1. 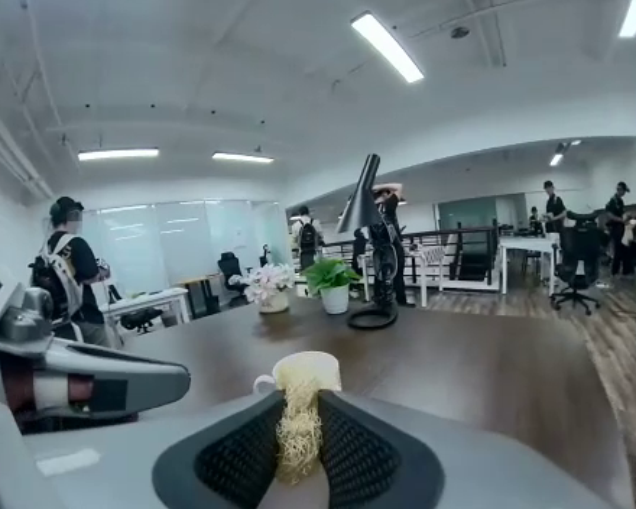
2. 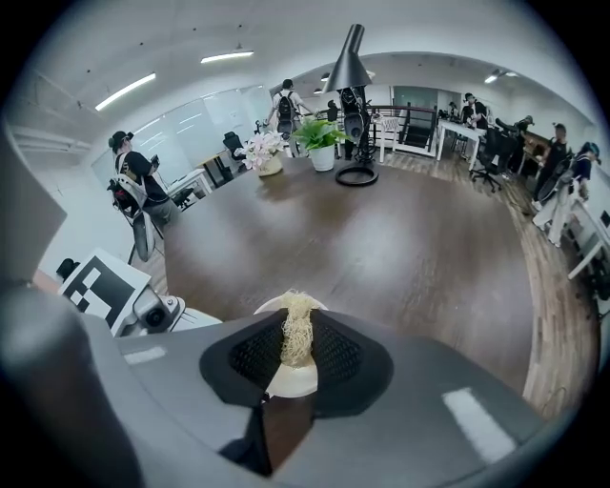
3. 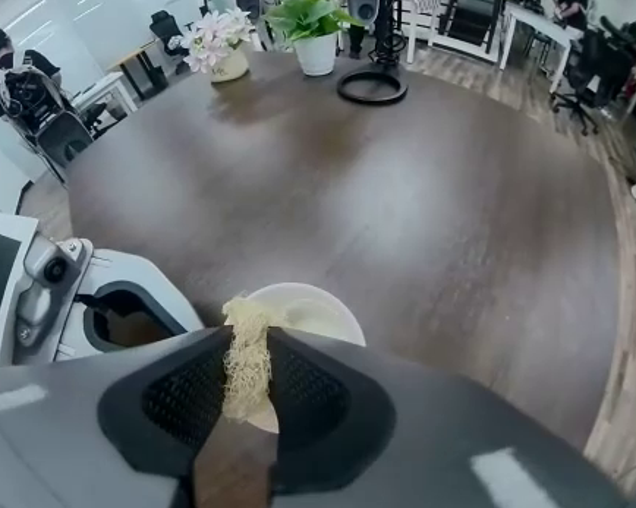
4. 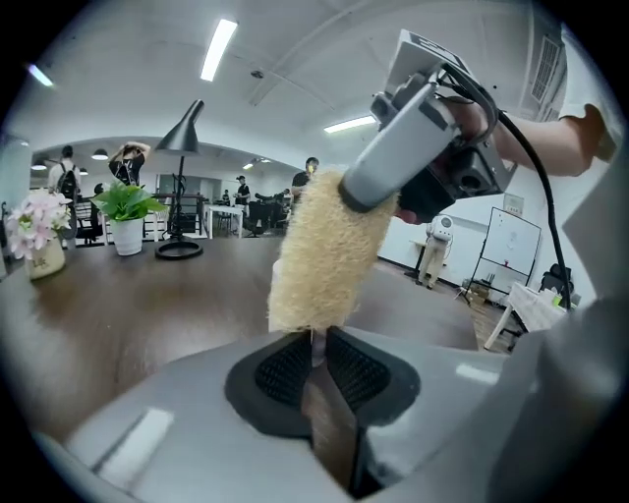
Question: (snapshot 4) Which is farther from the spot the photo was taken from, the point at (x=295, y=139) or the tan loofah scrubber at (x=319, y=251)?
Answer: point at (x=295, y=139)

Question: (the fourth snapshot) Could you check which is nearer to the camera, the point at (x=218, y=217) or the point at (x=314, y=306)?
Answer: point at (x=314, y=306)

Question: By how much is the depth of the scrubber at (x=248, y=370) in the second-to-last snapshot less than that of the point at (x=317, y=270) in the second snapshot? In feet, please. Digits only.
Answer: 0.5

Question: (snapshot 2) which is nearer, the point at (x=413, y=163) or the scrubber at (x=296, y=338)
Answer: scrubber at (x=296, y=338)

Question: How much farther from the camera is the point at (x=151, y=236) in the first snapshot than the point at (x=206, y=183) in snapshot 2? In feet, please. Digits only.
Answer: 6.2

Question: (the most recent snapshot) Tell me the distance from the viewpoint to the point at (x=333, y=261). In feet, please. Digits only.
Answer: 0.3

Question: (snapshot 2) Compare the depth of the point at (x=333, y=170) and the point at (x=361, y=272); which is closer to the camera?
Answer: point at (x=361, y=272)

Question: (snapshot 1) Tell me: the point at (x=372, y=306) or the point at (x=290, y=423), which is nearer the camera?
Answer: point at (x=290, y=423)

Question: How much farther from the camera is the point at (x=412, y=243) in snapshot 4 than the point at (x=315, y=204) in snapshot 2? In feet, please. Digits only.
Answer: 8.7

